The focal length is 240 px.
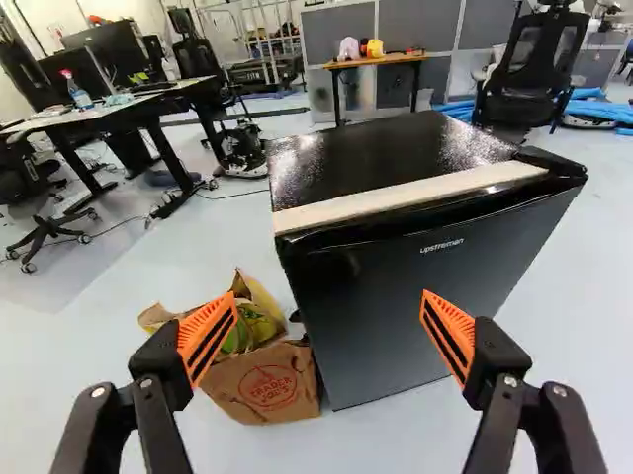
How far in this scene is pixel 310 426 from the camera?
79.4 cm

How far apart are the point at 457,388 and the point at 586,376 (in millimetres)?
451

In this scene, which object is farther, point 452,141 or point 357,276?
point 452,141

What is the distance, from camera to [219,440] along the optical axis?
790 millimetres

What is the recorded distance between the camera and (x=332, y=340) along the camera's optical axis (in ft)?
1.501

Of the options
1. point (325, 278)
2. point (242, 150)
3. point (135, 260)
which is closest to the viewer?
point (325, 278)

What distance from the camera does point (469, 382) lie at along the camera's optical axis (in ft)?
0.389

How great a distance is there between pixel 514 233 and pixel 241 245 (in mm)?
1425

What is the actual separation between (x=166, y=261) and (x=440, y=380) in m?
1.613

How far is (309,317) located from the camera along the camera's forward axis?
0.391m

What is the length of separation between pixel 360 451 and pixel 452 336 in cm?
84.3

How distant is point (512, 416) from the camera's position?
9.0cm

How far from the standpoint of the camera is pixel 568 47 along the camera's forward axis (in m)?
1.196

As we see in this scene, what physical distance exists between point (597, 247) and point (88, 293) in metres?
2.826

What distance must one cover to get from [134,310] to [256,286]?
825mm

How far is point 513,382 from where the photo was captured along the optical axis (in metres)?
0.104

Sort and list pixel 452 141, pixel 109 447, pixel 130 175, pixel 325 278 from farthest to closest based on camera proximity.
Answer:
pixel 130 175
pixel 452 141
pixel 325 278
pixel 109 447

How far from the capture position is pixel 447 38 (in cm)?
230.0

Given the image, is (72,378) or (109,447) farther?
(72,378)

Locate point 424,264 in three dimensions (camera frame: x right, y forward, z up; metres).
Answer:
(0.151, 0.362, -0.028)

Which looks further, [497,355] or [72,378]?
[72,378]

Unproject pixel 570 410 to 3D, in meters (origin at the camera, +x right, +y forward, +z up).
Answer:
(0.098, 0.090, -0.066)

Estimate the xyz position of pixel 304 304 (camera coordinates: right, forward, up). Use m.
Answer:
(-0.034, 0.365, -0.091)
